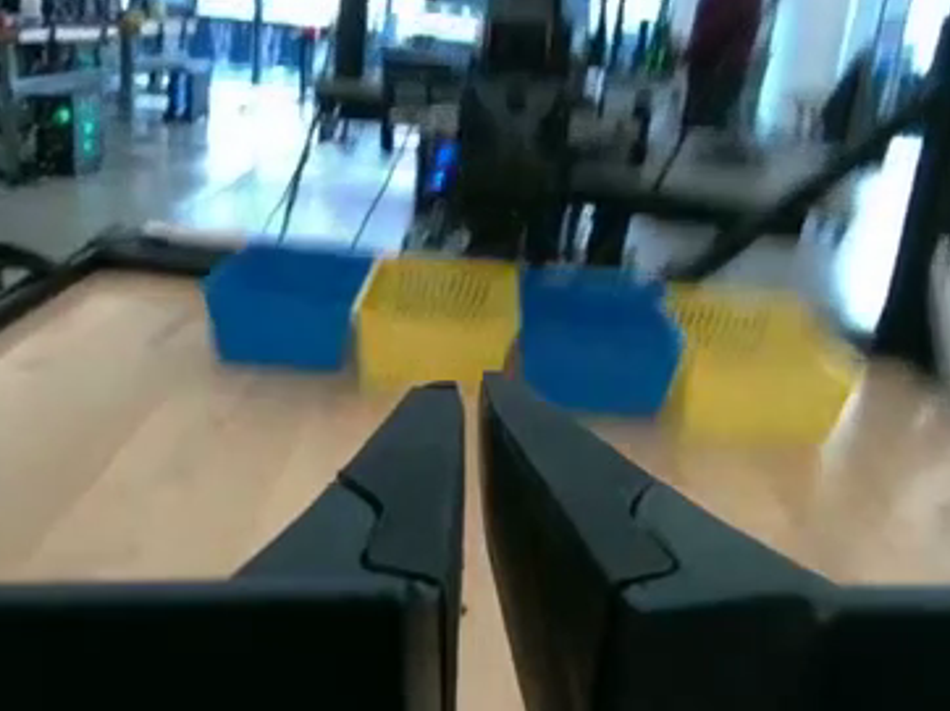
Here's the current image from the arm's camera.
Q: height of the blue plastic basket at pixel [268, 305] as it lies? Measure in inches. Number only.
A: 2
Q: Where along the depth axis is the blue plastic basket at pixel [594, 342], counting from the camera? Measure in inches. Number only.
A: 22
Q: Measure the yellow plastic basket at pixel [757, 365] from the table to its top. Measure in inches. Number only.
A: 2
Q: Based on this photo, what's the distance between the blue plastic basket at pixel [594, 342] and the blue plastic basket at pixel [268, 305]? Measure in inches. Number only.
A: 9
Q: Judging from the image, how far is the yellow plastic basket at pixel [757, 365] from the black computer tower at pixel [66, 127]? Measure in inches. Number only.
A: 197
